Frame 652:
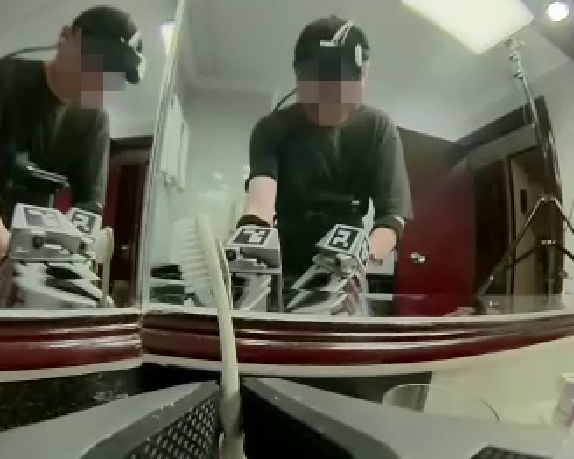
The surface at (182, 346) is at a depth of 16 cm.
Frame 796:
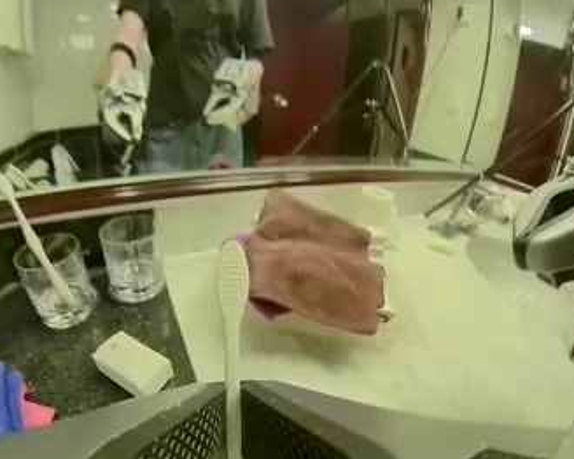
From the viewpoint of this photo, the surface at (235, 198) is 41 cm away.
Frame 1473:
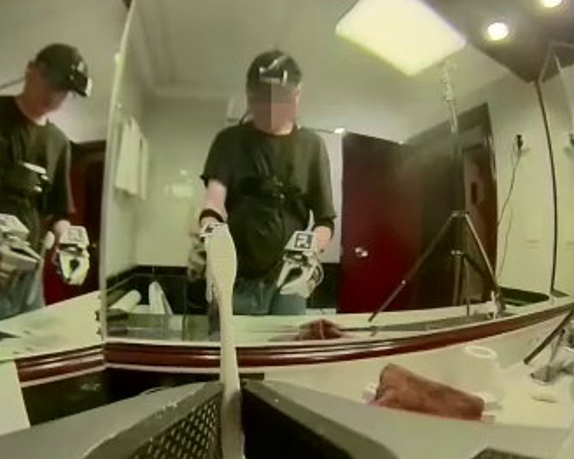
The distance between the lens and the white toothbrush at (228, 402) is 9 cm.
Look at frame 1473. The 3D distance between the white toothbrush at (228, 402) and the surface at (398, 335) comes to 43 cm.
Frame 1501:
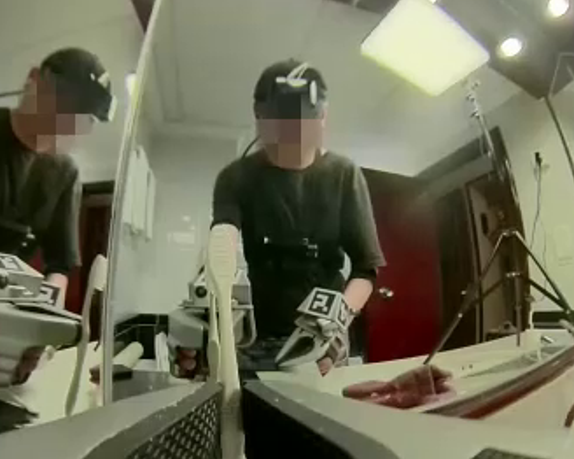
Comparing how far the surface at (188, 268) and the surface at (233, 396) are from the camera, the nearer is the surface at (233, 396).
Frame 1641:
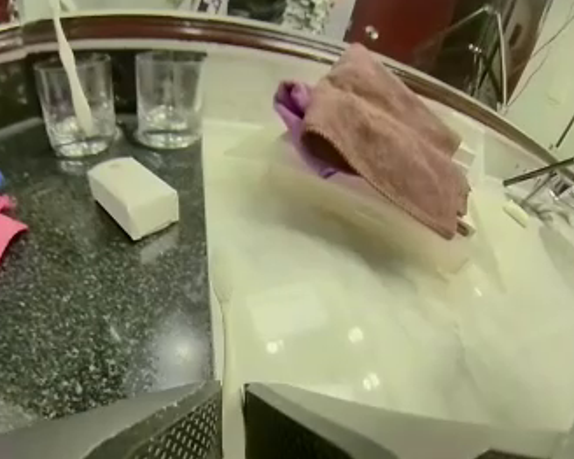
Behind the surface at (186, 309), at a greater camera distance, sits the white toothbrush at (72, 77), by 3 cm.
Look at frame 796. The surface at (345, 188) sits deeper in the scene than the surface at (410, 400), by 28 cm.
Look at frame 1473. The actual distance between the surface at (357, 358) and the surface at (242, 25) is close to 152 cm.
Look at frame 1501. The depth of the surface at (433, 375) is 33 cm.
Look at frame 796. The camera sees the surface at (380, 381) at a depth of 26 cm.
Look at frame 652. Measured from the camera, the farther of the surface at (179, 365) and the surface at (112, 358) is the surface at (179, 365).
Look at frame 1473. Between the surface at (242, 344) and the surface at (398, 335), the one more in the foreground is the surface at (242, 344).
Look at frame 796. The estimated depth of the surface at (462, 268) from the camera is 53 cm.
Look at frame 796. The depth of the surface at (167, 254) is 39 cm.
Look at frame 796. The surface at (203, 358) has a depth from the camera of 25 cm.
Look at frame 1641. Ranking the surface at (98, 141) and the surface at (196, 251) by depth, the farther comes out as the surface at (98, 141).
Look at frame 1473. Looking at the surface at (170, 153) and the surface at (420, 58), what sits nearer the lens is the surface at (420, 58).
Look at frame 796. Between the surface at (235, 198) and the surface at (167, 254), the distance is 14 cm.
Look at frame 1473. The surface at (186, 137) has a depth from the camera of 172 cm.
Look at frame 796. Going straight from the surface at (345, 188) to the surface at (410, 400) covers 38 cm.
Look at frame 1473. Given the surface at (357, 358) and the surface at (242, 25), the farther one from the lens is the surface at (242, 25).
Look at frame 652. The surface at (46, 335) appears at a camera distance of 10 cm.
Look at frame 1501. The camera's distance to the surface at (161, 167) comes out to 159 cm.
